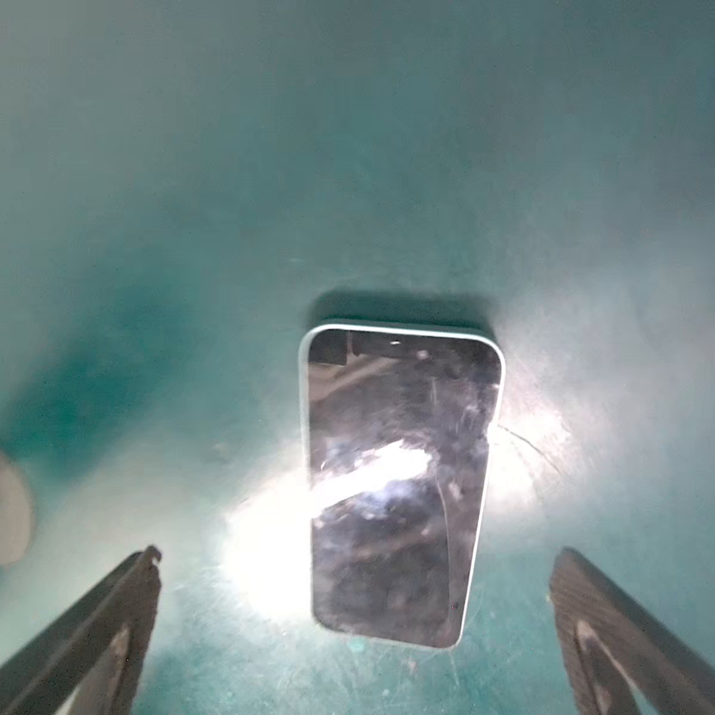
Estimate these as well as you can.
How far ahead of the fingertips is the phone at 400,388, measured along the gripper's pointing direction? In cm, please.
6.7 cm
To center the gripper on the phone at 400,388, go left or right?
right
